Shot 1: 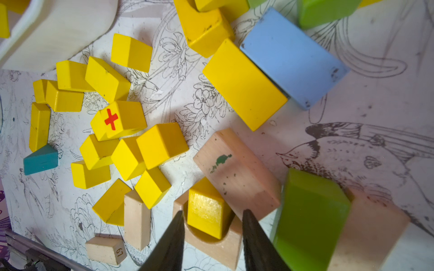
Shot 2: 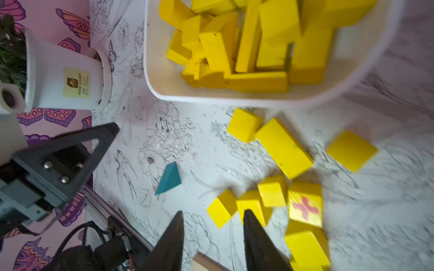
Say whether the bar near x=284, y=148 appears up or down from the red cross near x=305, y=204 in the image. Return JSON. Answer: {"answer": "up"}
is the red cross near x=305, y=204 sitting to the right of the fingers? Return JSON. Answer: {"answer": true}
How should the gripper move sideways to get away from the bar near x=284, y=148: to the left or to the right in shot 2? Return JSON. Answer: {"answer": "left"}
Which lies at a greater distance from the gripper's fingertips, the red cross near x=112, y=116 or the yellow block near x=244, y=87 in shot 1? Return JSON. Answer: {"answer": "red cross"}
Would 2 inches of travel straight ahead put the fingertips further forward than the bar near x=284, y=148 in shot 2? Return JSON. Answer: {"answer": false}
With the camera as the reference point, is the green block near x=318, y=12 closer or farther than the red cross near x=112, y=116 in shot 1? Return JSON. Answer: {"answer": "closer"}
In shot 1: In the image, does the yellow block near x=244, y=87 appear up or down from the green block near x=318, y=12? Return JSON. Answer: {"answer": "down"}
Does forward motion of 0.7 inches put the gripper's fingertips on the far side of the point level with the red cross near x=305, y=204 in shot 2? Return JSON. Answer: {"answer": false}
